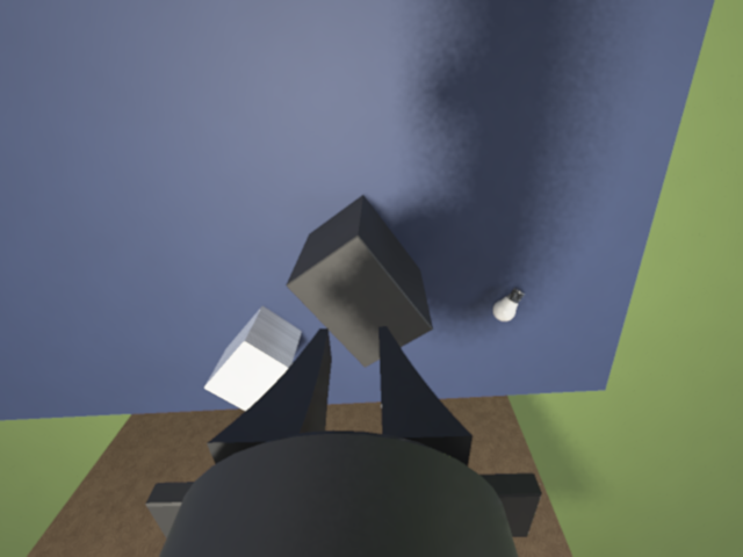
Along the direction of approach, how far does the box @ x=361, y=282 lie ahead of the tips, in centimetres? 9.0 cm
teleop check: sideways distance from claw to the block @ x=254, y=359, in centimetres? left by 9.4 cm
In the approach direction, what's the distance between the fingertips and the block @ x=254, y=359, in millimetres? 126 mm
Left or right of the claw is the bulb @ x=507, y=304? right
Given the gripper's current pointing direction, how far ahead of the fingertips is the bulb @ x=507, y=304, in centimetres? 16.4 cm
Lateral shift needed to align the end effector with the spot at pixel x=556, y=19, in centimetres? right by 13.5 cm
